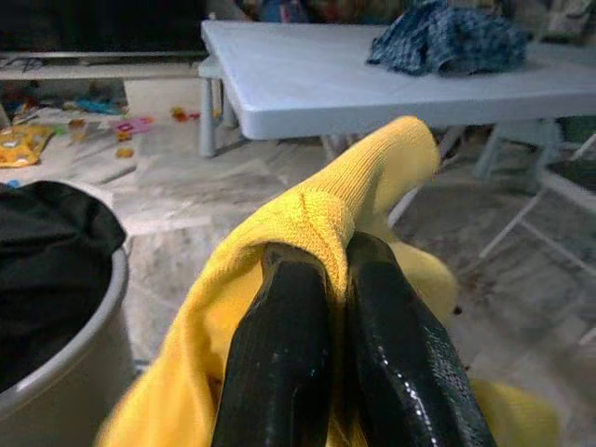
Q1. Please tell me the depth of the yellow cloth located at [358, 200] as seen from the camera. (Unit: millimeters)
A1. 96

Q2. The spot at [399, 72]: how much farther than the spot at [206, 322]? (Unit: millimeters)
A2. 589

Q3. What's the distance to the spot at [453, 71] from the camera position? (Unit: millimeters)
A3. 690

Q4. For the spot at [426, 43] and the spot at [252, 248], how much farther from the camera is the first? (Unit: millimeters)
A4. 596

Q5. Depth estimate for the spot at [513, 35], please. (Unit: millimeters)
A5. 750

